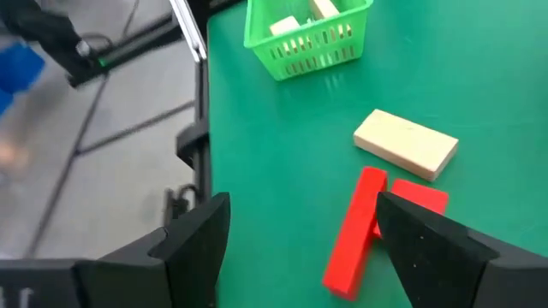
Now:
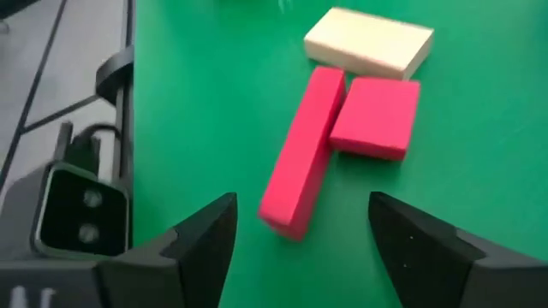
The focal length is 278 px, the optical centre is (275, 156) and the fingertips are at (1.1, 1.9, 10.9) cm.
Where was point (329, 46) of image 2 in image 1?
[373, 143]
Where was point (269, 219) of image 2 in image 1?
[331, 287]
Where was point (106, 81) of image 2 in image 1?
[184, 148]
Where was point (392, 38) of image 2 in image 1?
[425, 143]
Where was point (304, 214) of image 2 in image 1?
[357, 287]
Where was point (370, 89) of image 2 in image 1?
[407, 188]
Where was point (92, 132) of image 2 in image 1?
[181, 193]
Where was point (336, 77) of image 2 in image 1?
[380, 177]
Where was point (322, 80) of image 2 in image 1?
[370, 178]
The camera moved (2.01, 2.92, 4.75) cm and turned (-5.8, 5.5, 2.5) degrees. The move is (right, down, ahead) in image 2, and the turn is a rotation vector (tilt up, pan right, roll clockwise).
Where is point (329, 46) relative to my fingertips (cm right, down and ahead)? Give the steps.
Same point in image 1: (373, 143)
Lens distortion: small
With the camera's turn undone = (373, 143) rotated by (5.8, -5.5, -2.5) degrees = (343, 112)
Shift in y = 112 - 46 = 66 px
Pixels from centre = 112 - 156 = -44 px
Depth = (focal length · move down - pixels from centre · move ahead) / shift = (278 · 2.92 - (-44) · 4.75) / 66 = (811.76 - (-209)) / 66 = 1020.76 / 66 = 15.5 cm
Right of the camera = (x - centre x) · depth / focal length = (329 - 275) · 15.5 / 278 = 3.0 cm
Down from the camera = (y - centre y) · depth / focal length = (46 - 156) · 15.5 / 278 = -6.1 cm
From the fingertips = (right, down, depth) - fingertips = (3.0, -6.1, 15.5) - (1.1, 1.9, 10.9) = (1.9, -8.0, 4.6) cm
Would the fingertips close on that exact spot? no
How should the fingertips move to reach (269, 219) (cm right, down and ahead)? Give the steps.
Same point in image 1: (331, 287)
Lens distortion: small
With the camera's turn undone = (331, 287) rotated by (5.8, -5.5, -2.5) degrees = (307, 251)
Shift in x = 307 - 269 = 38 px
Pixels from centre = 307 - 275 = 32 px
Depth = (focal length · move right - pixels from centre · move ahead) / shift = (278 · 2.01 - 32 · 4.75) / 38 = (558.78 - 152) / 38 = 406.78 / 38 = 10.7 cm
Right of the camera = (x - centre x) · depth / focal length = (269 - 275) · 10.7 / 278 = -0.2 cm
Down from the camera = (y - centre y) · depth / focal length = (219 - 156) · 10.7 / 278 = 2.4 cm
From the fingertips = (right, down, depth) - fingertips = (-0.2, 2.4, 10.7) - (1.1, 1.9, 10.9) = (-1.3, 0.5, -0.2) cm
Would the fingertips close on that exact spot? yes
